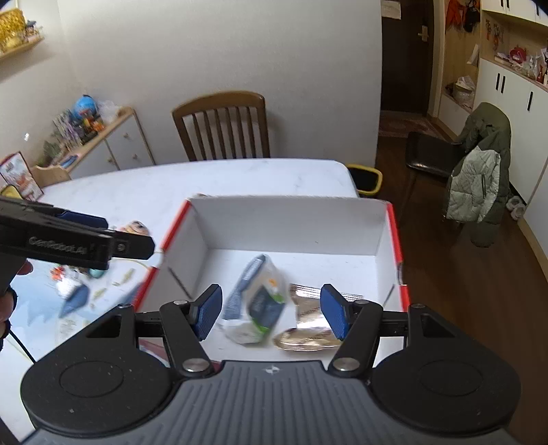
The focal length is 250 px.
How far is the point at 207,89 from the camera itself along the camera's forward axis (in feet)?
3.571

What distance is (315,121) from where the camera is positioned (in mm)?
1178

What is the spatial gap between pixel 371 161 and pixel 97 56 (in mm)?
1633

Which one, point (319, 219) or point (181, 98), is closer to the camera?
point (319, 219)

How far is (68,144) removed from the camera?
0.928m

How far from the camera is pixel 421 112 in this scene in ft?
7.816

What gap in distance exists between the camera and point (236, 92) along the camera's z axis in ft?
3.266

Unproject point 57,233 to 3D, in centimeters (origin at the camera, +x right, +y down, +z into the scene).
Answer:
(-10.6, 0.3, 9.4)

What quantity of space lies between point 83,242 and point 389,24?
288.9 centimetres

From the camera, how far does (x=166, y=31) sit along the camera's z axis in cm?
85.7

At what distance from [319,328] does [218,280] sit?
0.177m

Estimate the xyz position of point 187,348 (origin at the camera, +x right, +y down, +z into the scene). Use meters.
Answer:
(-0.023, 0.033, 0.063)

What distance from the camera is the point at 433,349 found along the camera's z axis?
0.181ft

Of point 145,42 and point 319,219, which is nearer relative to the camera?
point 319,219

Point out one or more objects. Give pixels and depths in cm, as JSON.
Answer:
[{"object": "wooden chair", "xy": [223, 127], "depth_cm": 116.0}, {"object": "gold foil packet", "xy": [305, 318], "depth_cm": 27.9}, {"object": "blue-and-white snack bag", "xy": [257, 305], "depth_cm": 29.8}, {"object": "white cardboard box", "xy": [288, 219], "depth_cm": 35.1}, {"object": "jacket", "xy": [480, 181], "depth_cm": 83.7}]

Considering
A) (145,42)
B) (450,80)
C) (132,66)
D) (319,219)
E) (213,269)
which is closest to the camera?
(319,219)

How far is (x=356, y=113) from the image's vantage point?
112.1 centimetres

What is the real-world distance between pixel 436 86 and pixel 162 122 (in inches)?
106.43
